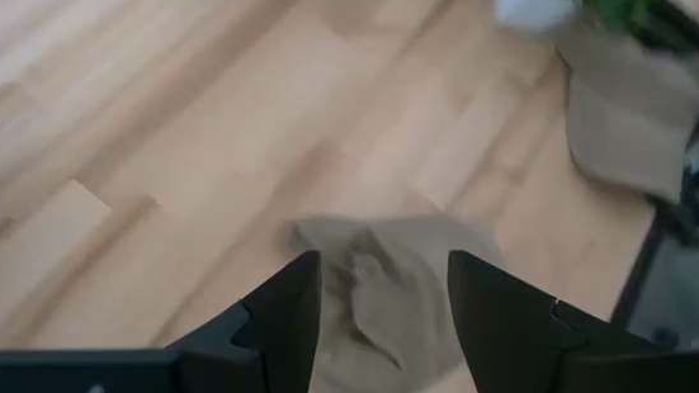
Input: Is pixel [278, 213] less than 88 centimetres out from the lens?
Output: Yes
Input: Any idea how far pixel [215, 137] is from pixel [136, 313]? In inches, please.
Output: 6.3 inches
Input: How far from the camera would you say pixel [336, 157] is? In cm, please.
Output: 39.1 centimetres
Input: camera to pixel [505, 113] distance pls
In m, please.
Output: 0.448 metres
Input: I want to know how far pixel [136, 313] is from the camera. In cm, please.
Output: 31.9 centimetres
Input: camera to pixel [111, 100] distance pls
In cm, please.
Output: 35.8 centimetres
